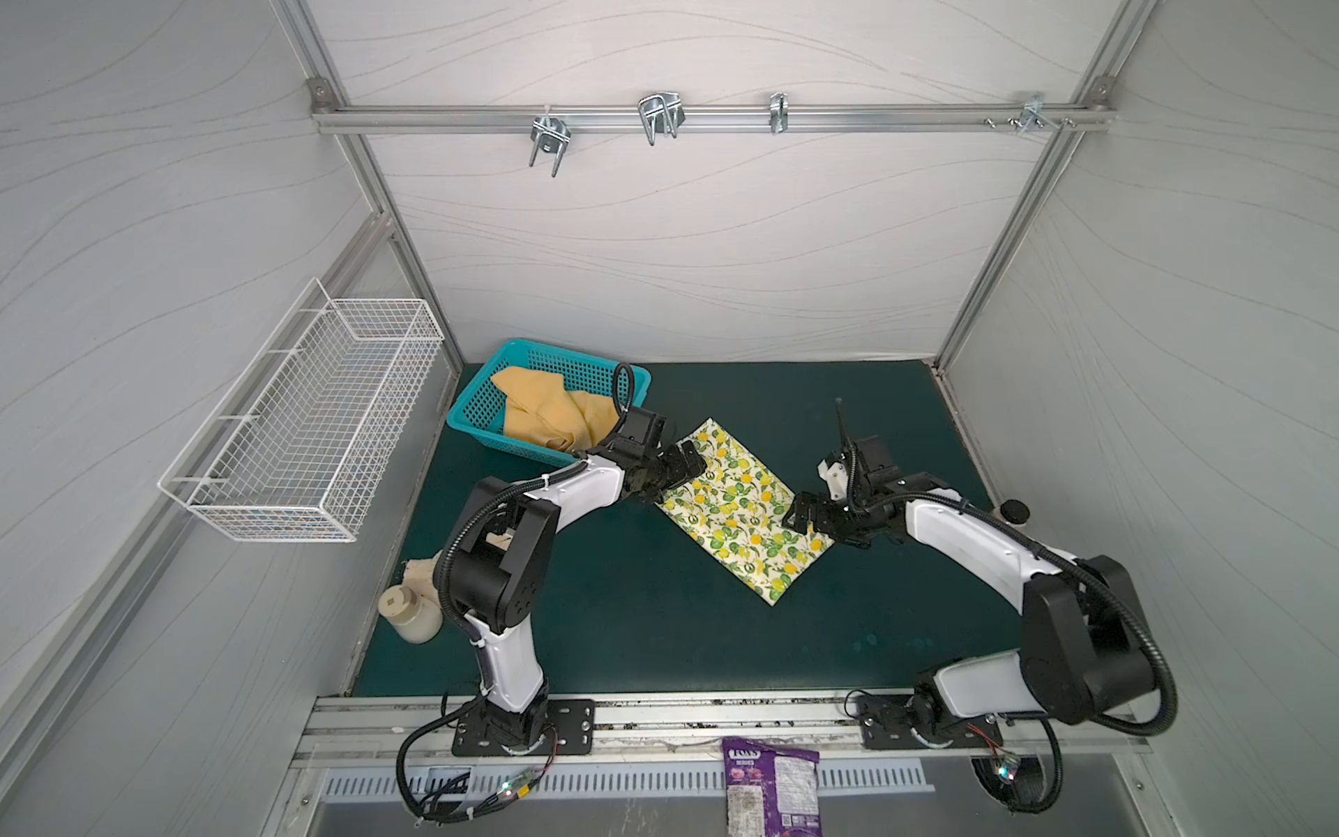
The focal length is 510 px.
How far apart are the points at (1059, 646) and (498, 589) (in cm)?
50.4
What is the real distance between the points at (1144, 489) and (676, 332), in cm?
87.1
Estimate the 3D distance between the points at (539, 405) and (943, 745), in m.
0.92
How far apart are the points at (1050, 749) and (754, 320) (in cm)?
94.6
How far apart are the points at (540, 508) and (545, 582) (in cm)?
8.5
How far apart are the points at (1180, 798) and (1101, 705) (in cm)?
51.8
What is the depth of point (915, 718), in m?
0.74
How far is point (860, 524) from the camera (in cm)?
75.4
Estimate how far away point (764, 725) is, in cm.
76.7
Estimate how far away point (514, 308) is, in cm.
114.5
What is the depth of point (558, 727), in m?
0.74
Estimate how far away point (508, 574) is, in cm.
49.4
